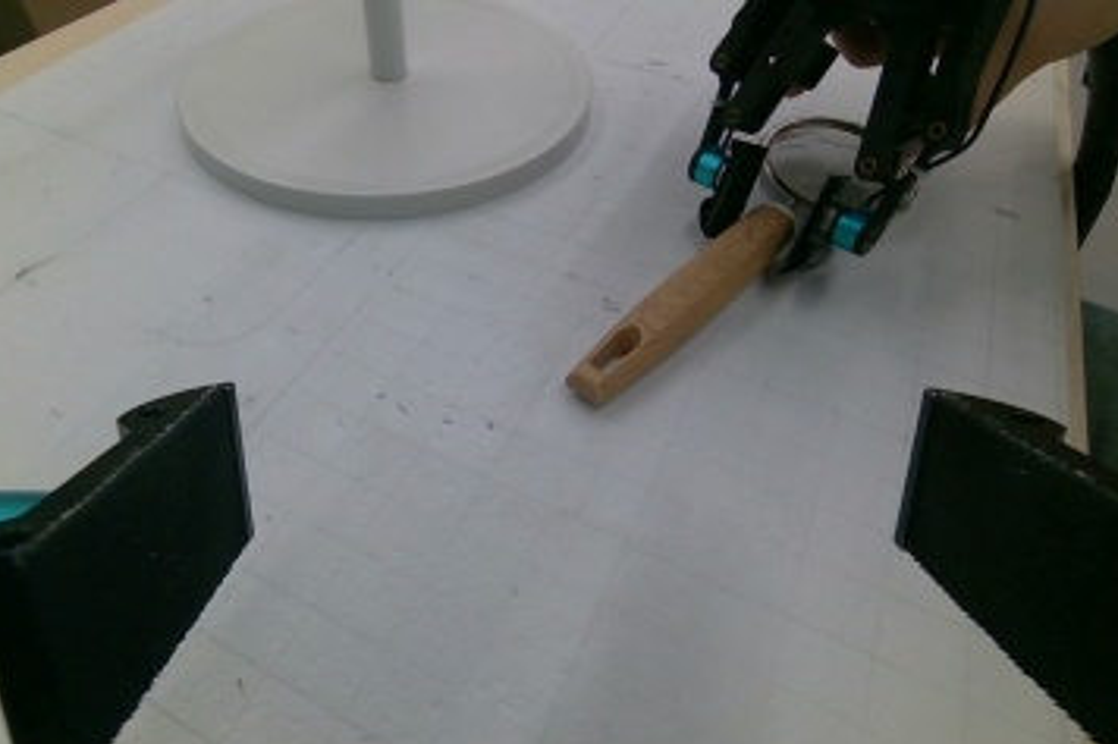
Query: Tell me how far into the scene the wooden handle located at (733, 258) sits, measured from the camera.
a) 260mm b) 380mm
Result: a
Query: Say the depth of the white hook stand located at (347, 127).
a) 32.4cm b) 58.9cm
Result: a
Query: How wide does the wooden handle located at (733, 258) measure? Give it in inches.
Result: 0.8in
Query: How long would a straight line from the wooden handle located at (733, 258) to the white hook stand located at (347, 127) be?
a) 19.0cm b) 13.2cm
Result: a
